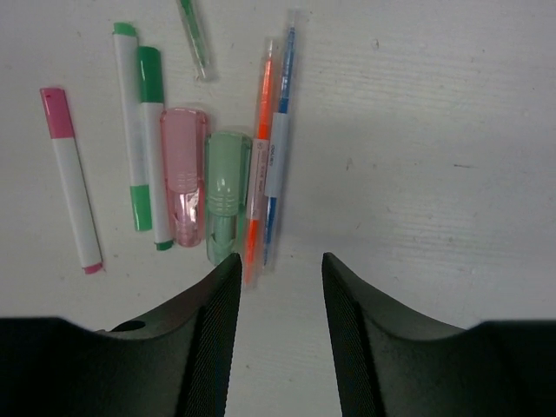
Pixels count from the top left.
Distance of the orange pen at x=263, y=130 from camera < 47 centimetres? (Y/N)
Y
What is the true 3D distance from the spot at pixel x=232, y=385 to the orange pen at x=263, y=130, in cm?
Looks like 18.5 centimetres.
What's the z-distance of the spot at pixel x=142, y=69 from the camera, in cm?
It's about 19.3 centimetres away.
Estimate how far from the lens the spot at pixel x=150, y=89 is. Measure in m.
That's 0.196 metres.
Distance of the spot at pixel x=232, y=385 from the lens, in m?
It's 0.251 metres away.
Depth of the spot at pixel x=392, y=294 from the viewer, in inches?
8.5 inches, roughly.
